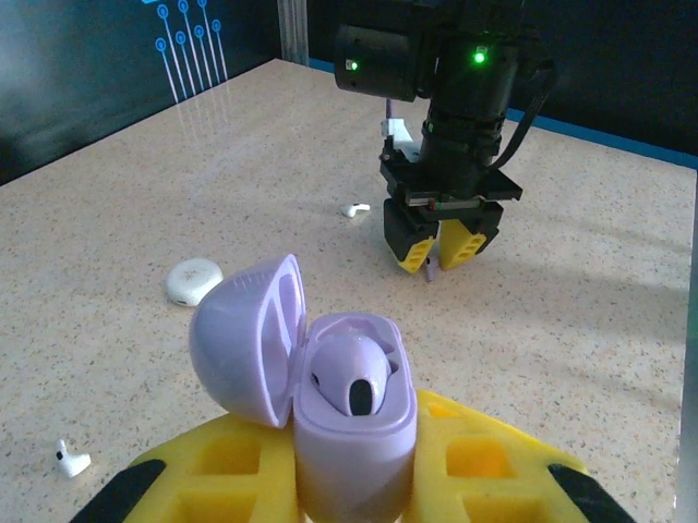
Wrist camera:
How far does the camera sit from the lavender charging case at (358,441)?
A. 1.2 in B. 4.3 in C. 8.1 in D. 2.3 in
D
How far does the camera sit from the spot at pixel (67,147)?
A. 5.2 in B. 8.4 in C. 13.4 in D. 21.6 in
D
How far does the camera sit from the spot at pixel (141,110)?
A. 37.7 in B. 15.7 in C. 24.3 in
C
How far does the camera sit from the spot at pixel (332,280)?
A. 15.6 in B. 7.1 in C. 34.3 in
A
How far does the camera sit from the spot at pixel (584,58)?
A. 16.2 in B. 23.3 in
B
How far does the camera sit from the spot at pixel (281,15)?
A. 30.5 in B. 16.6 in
A
